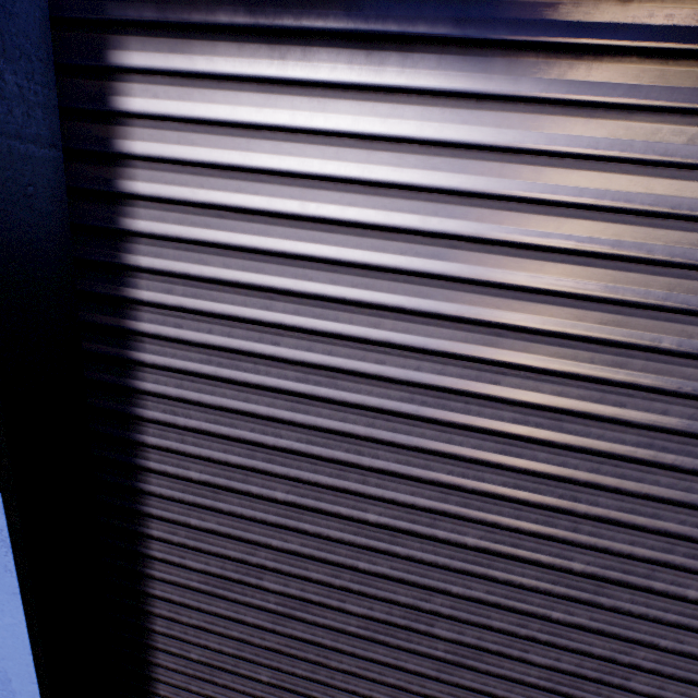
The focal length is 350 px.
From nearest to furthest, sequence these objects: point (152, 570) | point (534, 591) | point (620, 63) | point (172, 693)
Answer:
point (620, 63) < point (534, 591) < point (152, 570) < point (172, 693)

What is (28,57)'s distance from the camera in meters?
1.17

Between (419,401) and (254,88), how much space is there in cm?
123

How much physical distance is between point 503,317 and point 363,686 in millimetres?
2017

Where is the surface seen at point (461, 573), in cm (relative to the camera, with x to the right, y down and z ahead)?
(49, 98, 153)

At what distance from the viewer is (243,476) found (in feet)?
5.23

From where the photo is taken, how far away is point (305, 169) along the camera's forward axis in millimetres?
1198

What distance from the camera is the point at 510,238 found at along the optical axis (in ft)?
3.75

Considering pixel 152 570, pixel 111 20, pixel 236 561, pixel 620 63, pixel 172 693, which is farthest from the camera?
pixel 172 693

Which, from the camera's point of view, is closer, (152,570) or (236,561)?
(236,561)

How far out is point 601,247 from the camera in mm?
1105

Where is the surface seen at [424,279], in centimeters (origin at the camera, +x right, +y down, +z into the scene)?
(27, -24, 123)

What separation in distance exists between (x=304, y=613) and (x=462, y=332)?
1.61 m

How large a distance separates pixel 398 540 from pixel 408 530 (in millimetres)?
72

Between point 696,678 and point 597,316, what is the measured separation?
1.64 m

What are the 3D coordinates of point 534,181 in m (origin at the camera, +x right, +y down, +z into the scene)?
(0.58, -0.52, 1.09)

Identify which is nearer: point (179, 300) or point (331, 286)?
point (331, 286)

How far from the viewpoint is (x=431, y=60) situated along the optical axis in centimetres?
105

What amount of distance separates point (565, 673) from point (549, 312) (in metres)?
1.66

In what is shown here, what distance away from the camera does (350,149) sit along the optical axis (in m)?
1.16

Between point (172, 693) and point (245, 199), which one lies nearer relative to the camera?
point (245, 199)

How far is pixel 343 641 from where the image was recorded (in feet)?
5.78

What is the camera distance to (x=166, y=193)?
131cm
